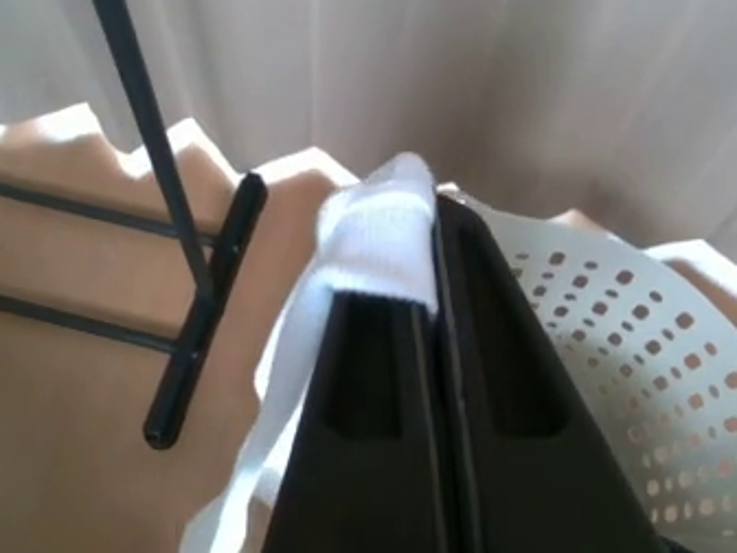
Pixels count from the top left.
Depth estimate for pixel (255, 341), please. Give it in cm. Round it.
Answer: 96 cm
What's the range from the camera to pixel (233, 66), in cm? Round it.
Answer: 85 cm
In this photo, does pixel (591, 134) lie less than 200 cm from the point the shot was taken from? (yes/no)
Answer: yes
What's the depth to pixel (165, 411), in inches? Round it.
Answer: 35 in
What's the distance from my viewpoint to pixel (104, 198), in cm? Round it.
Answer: 105 cm
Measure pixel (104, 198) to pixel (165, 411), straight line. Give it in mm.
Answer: 358 mm
